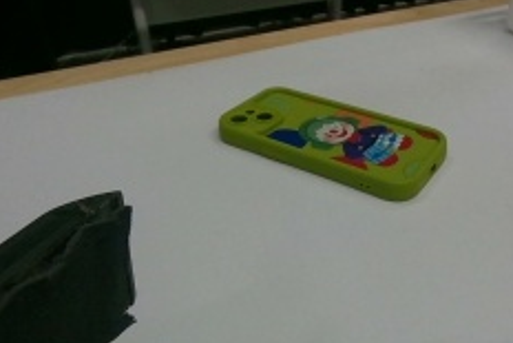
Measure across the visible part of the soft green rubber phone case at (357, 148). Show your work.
True span ~ 15.1 cm
Edges: (228, 113), (435, 170)
Span in pixels = sqrt((435 - 228)**2 + (170 - 113)**2) = 215 px
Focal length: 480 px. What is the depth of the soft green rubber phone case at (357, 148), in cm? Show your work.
Distance = focal length * true span / span in pixels = 480 * 15.1 / 215 = 33.7 cm
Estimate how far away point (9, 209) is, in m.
0.280
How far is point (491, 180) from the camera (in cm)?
30.5
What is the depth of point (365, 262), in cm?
24.9
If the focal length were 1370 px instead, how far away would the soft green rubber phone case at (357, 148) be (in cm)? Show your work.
Distance = focal length * true span / span in pixels = 1370 * 15.1 / 215 = 96.2 cm
